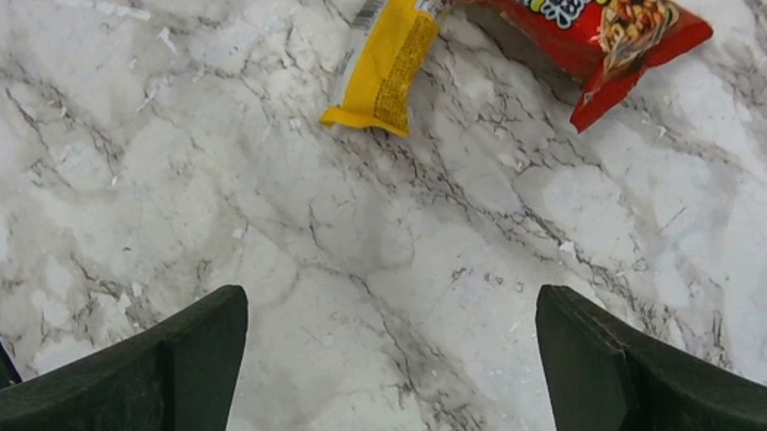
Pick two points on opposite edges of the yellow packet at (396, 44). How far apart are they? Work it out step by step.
Physical size ≈ 4.4 cm
Edge pixels: (353, 30), (425, 54)
Size in the image = √((425 − 353)² + (54 − 30)²) = 76 px
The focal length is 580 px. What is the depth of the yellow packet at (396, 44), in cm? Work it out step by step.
Distance from the camera = focal length × physical size ÷ size in the image = 580 × 4.4 ÷ 76 = 33.6 cm
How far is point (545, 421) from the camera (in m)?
0.326
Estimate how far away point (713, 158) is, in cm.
34.2
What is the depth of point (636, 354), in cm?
9.5
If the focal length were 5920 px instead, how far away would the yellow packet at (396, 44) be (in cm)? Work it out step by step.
Distance from the camera = focal length × physical size ÷ size in the image = 5920 × 4.4 ÷ 76 = 342.7 cm
